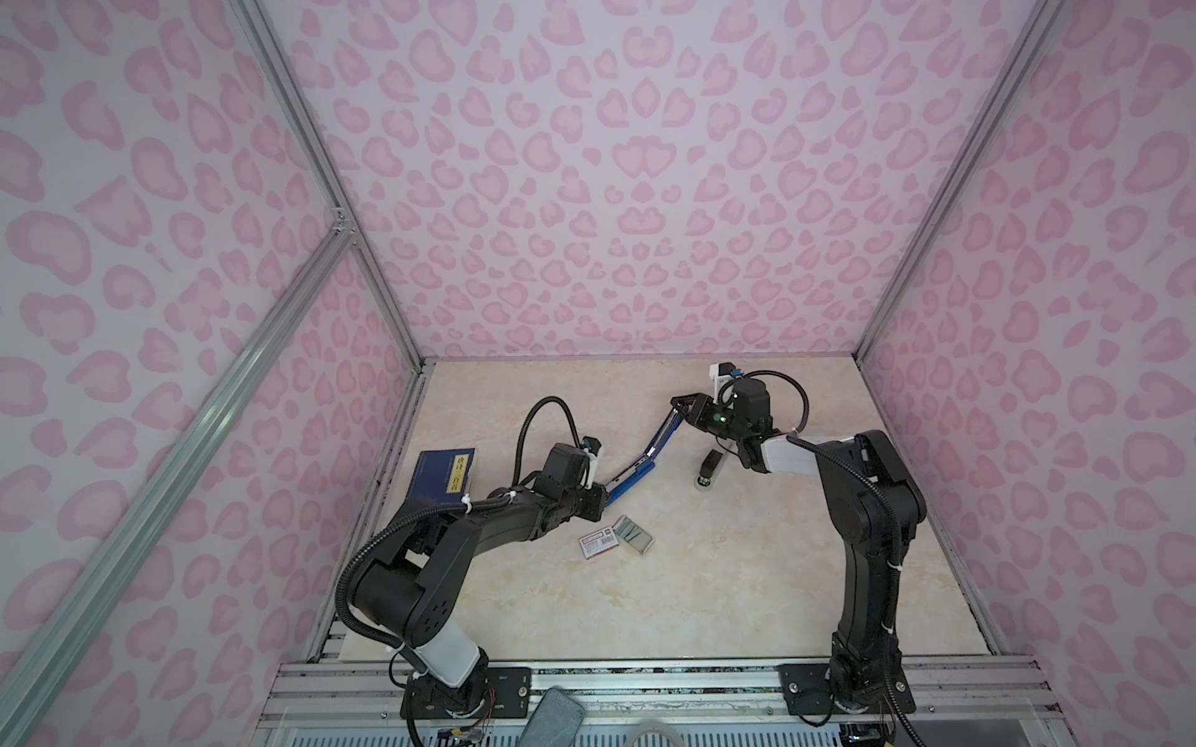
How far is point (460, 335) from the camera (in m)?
1.202
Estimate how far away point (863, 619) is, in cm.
62.5
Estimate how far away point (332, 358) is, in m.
0.925
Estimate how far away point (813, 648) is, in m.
0.804
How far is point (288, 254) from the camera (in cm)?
79.8
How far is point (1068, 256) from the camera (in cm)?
71.4
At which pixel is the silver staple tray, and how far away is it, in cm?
(625, 526), 92.7 cm
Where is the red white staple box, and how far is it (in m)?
(593, 544), 0.899 m
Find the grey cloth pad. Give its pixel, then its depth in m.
(556, 709), 0.705 m
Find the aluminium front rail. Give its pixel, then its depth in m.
(983, 689), 0.763 m
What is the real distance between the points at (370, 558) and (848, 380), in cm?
113.6
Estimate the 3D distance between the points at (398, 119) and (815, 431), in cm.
105.7
